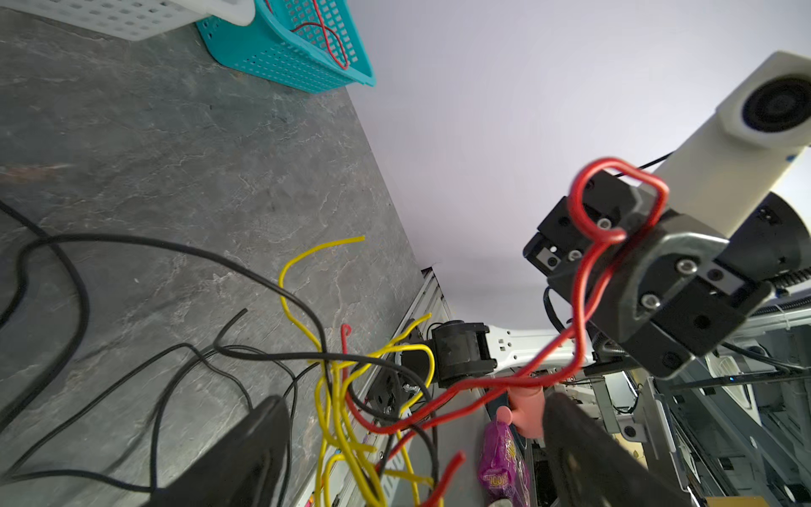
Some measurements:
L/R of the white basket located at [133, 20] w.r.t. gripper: left
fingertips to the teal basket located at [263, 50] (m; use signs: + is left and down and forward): [0.16, -0.13, 0.31]
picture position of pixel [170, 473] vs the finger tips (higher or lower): lower
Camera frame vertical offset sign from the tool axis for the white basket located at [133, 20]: up
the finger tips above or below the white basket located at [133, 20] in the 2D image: below
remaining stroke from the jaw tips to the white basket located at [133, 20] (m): 0.21
